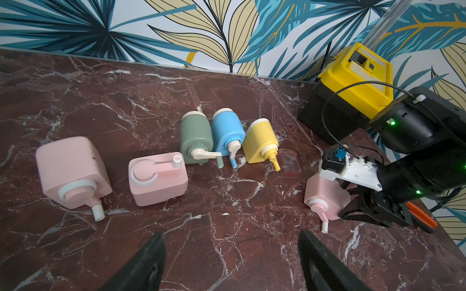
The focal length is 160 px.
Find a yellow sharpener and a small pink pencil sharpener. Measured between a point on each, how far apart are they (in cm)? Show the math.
Yellow sharpener: pixel (261, 141), depth ~ 33.1 cm
Small pink pencil sharpener: pixel (325, 198), depth ~ 33.5 cm
Gap in the image plane ~ 17.3 cm
Depth gap = 33.5 - 33.1 = 0.4 cm
Distance = sqrt(gap in the image plane**2 + depth gap**2) = sqrt(17.3**2 + 0.4**2) = 17.3 cm
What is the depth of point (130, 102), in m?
0.371
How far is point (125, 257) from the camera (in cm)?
23.2
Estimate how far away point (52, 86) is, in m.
0.333
